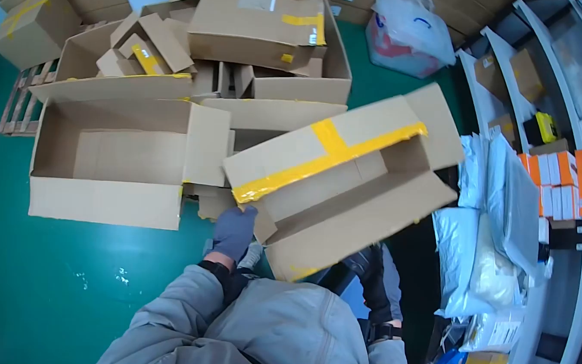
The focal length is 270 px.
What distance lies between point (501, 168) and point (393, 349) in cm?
77.3

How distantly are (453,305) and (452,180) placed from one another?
18.07 inches

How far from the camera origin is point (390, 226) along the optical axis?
58.8 cm

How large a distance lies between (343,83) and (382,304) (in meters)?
0.833

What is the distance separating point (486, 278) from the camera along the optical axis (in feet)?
2.276

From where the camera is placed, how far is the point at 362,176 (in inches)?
36.77

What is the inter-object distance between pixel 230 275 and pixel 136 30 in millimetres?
933

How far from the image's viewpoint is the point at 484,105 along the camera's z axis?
1540 mm

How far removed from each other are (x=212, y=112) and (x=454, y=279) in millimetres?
958

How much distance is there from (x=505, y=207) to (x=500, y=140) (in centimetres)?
31.5

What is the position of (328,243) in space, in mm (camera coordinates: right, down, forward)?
(88, 140, 595)

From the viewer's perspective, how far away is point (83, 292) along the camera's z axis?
1.189 m

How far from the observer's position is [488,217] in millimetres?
788

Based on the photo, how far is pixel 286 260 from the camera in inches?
23.36

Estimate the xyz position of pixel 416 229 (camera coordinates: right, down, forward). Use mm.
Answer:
(516, 179, 980)

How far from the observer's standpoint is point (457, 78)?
5.814 ft

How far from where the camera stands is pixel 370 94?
1868 mm

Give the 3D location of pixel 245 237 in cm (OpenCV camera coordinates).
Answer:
(-9.9, 12.3, 57.2)
